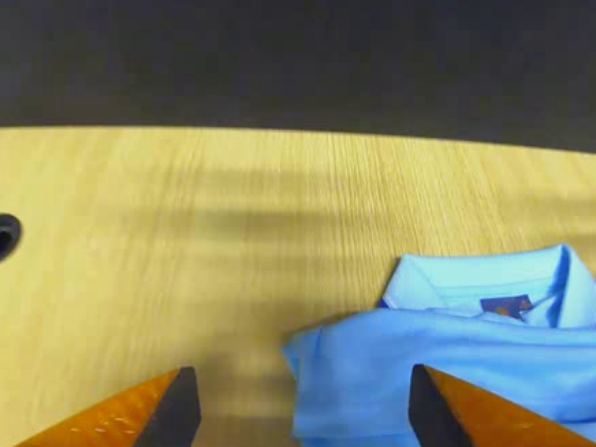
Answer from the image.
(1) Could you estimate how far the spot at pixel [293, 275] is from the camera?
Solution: About 12 in.
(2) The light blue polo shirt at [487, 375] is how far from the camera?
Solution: About 9 in.
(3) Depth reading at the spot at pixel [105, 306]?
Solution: About 11 in.
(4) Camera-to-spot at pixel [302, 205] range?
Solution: About 13 in.
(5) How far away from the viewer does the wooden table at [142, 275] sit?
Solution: About 11 in.
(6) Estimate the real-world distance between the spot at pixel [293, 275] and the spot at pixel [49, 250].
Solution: About 7 in.
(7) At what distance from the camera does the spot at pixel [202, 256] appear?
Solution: About 12 in.
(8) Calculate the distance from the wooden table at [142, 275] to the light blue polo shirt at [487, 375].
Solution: About 9 in.
